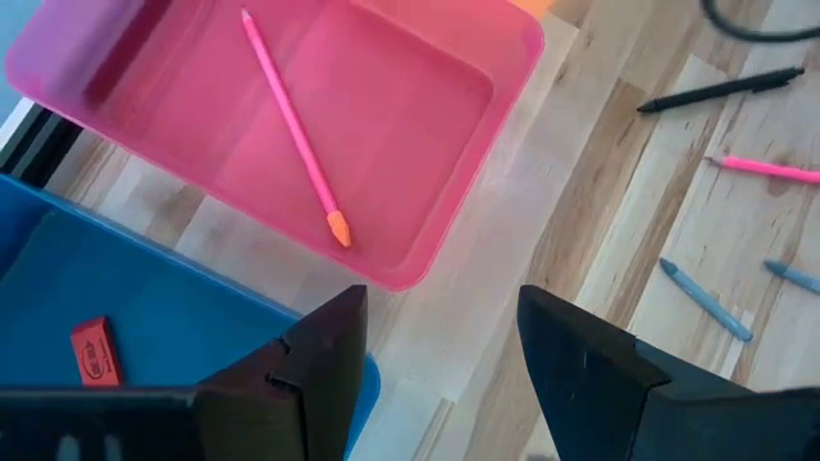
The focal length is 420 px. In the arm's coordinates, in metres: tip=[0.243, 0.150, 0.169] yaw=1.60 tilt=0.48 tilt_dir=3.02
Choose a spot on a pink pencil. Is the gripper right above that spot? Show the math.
Pink pencil: at (340, 228)
Spot straight below the gripper: (409, 295)
Gap right in the image ≈ -0.048 m
Gap up in the image ≈ 0.045 m
Image right, in the arm's axes = (cos(yaw), sin(yaw)) = (cos(1.60), sin(1.60)) = (-0.029, 1.000)
Image up, in the arm's axes = (-sin(yaw), cos(yaw)) = (-1.000, -0.029)
Move = gap right × image right + gap up × image up = -0.048 × (-0.029, 1.000) + 0.045 × (-1.000, -0.029) = (-0.044, -0.049) m
Target = tip + move = (0.243, 0.150) + (-0.044, -0.049) = (0.199, 0.101) m
Length of the move = √((-0.044)² + (-0.049)²) = 0.066 m
Lined up (within 0.02 m)? 0.066 ≥ 0.02, so no
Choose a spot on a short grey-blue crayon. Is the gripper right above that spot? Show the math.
Short grey-blue crayon: at (684, 282)
Spot straight below the gripper: (409, 295)
Gap right in the image ≈ 0.206 m
Gap up in the image ≈ 0.007 m
Image right, in the arm's axes = (cos(yaw), sin(yaw)) = (cos(1.60), sin(1.60)) = (-0.029, 1.000)
Image up, in the arm's axes = (-sin(yaw), cos(yaw)) = (-1.000, -0.029)
Move = gap right × image right + gap up × image up = 0.206 × (-0.029, 1.000) + 0.007 × (-1.000, -0.029) = (-0.013, 0.206) m
Target = tip + move = (0.243, 0.150) + (-0.013, 0.206) = (0.230, 0.356) m
Length of the move = √((-0.013)² + 0.206²) = 0.206 m
Lined up (within 0.02 m)? 0.206 ≥ 0.02, so no
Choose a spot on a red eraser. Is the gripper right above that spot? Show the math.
Red eraser: at (92, 339)
Spot straight below the gripper: (409, 295)
Gap right in the image ≈ -0.204 m
Gap up in the image ≈ -0.027 m
Image right, in the arm's axes = (cos(yaw), sin(yaw)) = (cos(1.60), sin(1.60)) = (-0.029, 1.000)
Image up, in the arm's axes = (-sin(yaw), cos(yaw)) = (-1.000, -0.029)
Move = gap right × image right + gap up × image up = -0.204 × (-0.029, 1.000) + (-0.027) × (-1.000, -0.029) = (0.033, -0.203) m
Target = tip + move = (0.243, 0.150) + (0.033, -0.203) = (0.276, -0.053) m
Length of the move = √(0.033² + (-0.203)²) = 0.206 m
Lined up (within 0.02 m)? 0.206 ≥ 0.02, so no
